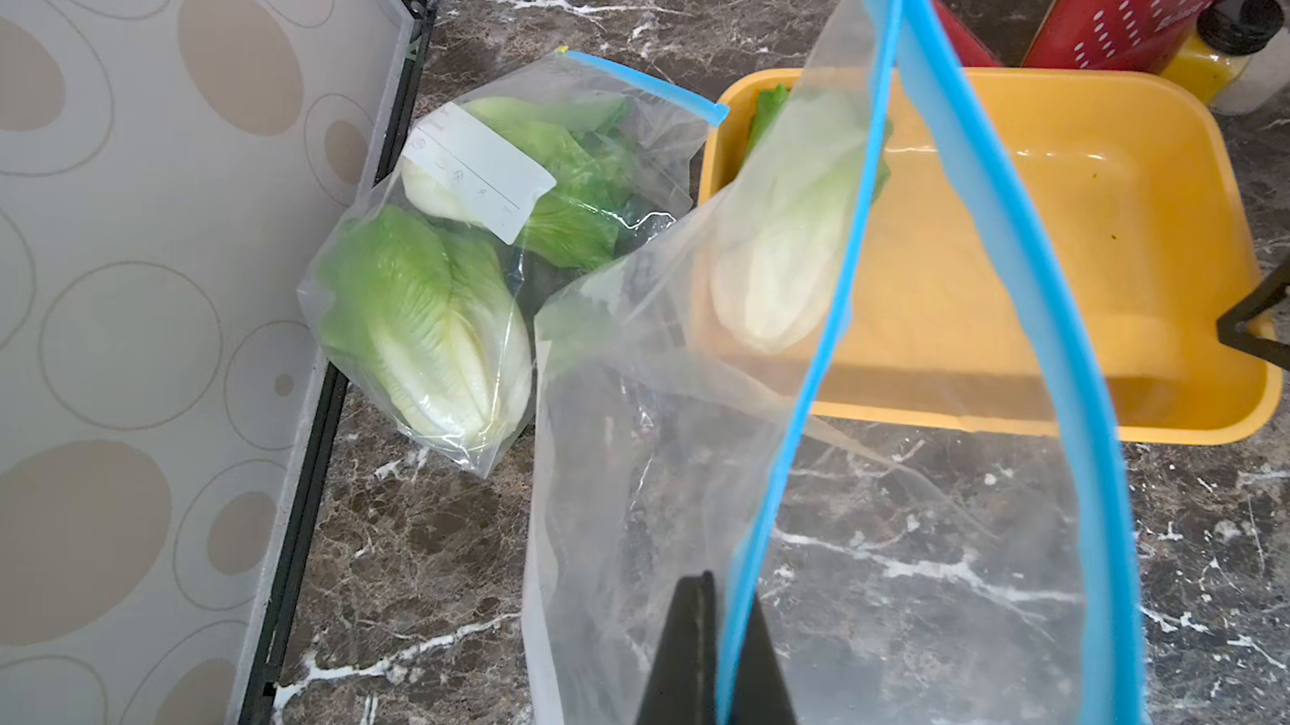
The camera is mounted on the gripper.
1. Looking at the cabbage seen at column 422, row 331, how wide is it?
A) 0.07 metres
B) 0.22 metres
C) 0.13 metres
D) 0.04 metres
C
2. Which is closer to where the photo was taken from, the cabbage seen at column 422, row 331 or the yellow tray seen at column 1110, row 139?
A) the cabbage
B) the yellow tray
A
